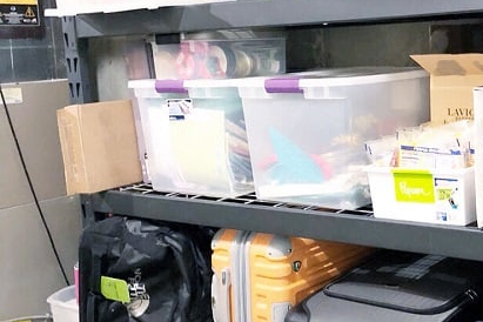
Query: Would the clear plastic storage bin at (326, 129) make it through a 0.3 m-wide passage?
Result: No
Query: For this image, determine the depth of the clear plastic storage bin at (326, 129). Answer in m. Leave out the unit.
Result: 2.74
